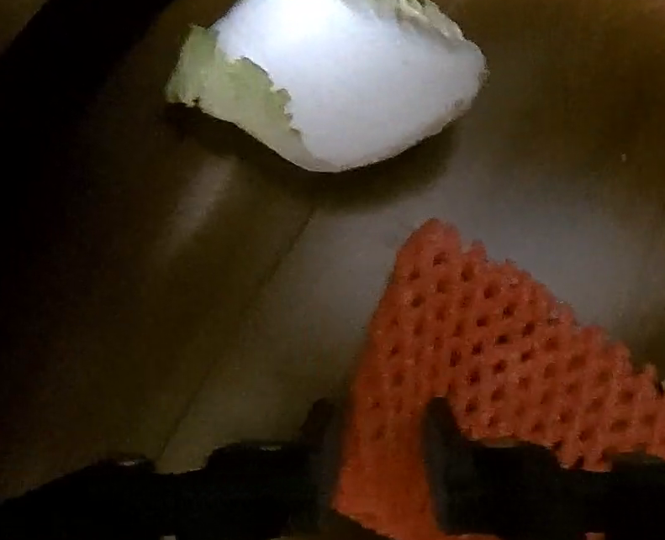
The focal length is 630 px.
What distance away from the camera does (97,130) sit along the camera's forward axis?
19.2 cm

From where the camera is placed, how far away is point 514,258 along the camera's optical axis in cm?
18.3

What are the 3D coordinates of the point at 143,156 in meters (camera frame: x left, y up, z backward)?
(0.060, 0.035, -0.190)

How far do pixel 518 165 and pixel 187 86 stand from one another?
0.103 metres

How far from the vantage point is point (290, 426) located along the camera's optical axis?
17.2 cm

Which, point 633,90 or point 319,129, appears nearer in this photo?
point 319,129

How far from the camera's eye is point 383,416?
15.5cm

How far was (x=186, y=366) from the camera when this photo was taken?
17.6 centimetres

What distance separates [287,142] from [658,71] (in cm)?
13.7

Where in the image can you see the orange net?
[473, 369]

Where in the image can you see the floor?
[599, 0]

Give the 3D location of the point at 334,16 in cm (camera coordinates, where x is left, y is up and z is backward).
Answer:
(0.0, 7.6, -17.9)

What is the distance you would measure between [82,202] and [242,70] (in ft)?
0.214

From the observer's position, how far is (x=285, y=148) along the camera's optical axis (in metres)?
0.171

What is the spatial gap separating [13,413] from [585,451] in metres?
0.165

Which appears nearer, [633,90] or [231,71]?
[231,71]

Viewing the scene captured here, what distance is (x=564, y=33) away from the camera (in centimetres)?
20.0

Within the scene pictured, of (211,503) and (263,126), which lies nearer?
(211,503)

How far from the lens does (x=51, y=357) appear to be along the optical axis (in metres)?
0.177
